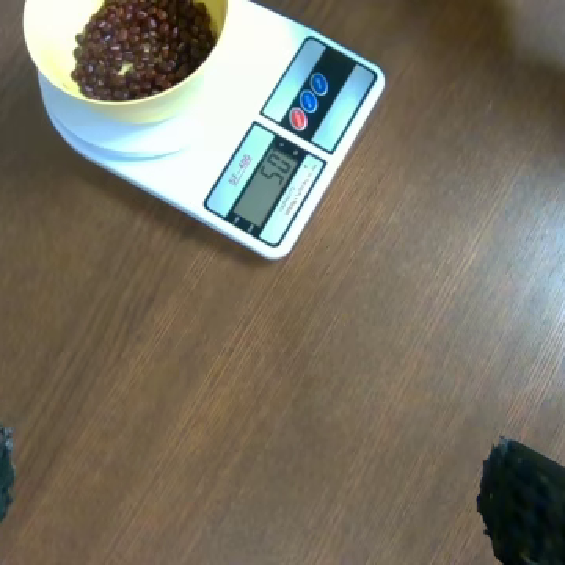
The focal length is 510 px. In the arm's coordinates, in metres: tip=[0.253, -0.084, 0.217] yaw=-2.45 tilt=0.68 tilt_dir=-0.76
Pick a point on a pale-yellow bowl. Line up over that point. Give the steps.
Pale-yellow bowl: pixel (54, 33)
Where the gripper would land: (286, 417)
Error right in the image ~ -0.138 m
Error up in the image ~ 0.227 m
Image right, in the arm's axes = (cos(yaw), sin(yaw)) = (cos(-2.45), sin(-2.45)) = (-0.770, -0.638)
Image up, in the arm's axes = (-sin(yaw), cos(yaw)) = (0.638, -0.770)
Move = error right * image right + error up * image up = -0.138 * (-0.770, -0.638) + 0.227 * (0.638, -0.770) = (0.251, -0.087) m
Target = tip + move = (0.253, -0.084) + (0.251, -0.087) = (0.504, -0.171) m
Distance to move = sqrt(0.251**2 + (-0.087)**2) = 0.266 m
Lined up already (within 0.02 m)? 0.266 >= 0.02, so no
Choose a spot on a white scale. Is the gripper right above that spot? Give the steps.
White scale: pixel (239, 162)
Where the gripper would land: (286, 417)
Error right in the image ~ -0.029 m
Error up in the image ~ 0.161 m
Image right, in the arm's axes = (cos(yaw), sin(yaw)) = (cos(-2.45), sin(-2.45)) = (-0.770, -0.638)
Image up, in the arm's axes = (-sin(yaw), cos(yaw)) = (0.638, -0.770)
Move = error right * image right + error up * image up = -0.029 * (-0.770, -0.638) + 0.161 * (0.638, -0.770) = (0.125, -0.105) m
Target = tip + move = (0.253, -0.084) + (0.125, -0.105) = (0.378, -0.189) m
Distance to move = sqrt(0.125**2 + (-0.105)**2) = 0.163 m
Lined up (within 0.02 m)? 0.163 >= 0.02, so no
